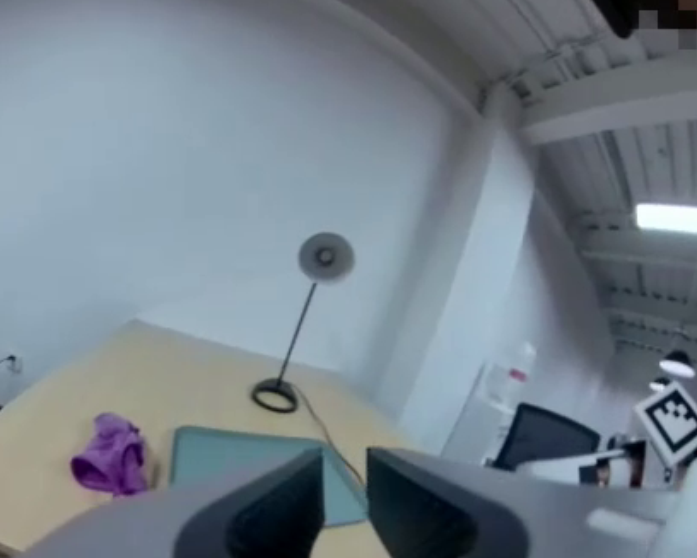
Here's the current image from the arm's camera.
* **measured depth of the point at x=501, y=456:** 88 centimeters
* **the point at x=395, y=164 depth value:** 123 centimeters
* **spatial distance the point at x=395, y=164 to the point at x=400, y=417:** 117 centimeters
